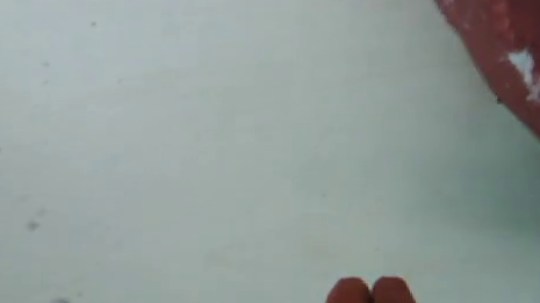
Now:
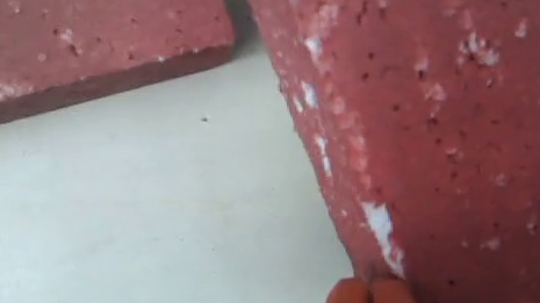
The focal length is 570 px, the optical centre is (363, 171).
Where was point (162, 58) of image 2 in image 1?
out of view
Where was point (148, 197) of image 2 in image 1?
out of view
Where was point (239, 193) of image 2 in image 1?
out of view
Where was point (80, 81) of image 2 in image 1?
out of view
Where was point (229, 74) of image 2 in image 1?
out of view
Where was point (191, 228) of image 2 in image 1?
out of view
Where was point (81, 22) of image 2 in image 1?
out of view
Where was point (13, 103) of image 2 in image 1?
out of view
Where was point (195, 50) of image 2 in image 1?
out of view
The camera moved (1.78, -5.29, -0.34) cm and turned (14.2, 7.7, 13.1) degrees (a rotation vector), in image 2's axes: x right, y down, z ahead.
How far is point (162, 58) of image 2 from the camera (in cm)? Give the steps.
Match in image 1: out of view, so can't triangulate
Estimated depth ≈ 14.1 cm
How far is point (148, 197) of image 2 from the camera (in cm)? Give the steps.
Match in image 1: out of view, so can't triangulate
Estimated depth ≈ 18.4 cm
